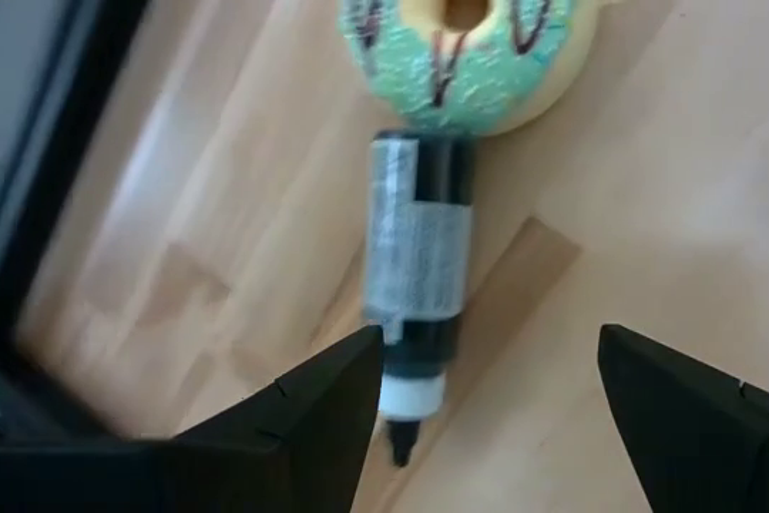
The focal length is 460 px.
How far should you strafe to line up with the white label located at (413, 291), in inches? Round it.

1 inch left.

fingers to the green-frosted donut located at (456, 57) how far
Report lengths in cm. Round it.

Approximately 8 centimeters.

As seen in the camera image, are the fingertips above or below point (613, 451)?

The fingertips appear above point (613, 451) in the camera image.

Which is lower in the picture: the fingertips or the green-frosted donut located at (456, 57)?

In the picture, the fingertips appear lower than the green-frosted donut located at (456, 57).

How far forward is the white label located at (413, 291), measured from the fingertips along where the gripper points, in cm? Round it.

Approximately 4 centimeters.

